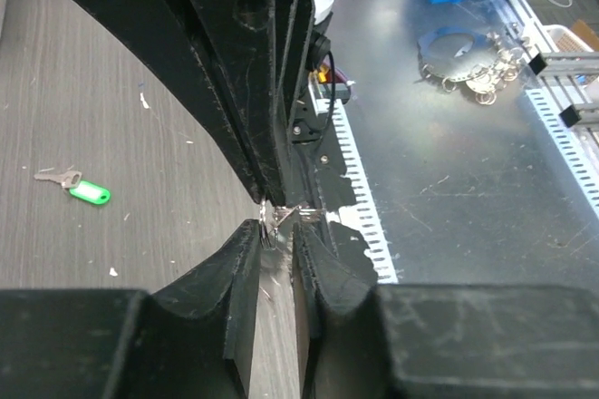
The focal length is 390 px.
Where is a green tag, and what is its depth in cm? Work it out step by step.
Position in the image: (87, 190)
Endpoints: (75, 187), (108, 199)
Span in pixels = √((108 − 75)² + (199 − 187)²) = 35 px
Real span ≈ 4.0 cm
Depth = focal length × real span ÷ span in pixels = 390 × 4.0 ÷ 35 = 44.6 cm
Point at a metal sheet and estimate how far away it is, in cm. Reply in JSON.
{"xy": [487, 217], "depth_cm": 52.8}
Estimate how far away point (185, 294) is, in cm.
8.0
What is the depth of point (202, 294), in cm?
7.9
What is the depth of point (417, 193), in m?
0.527
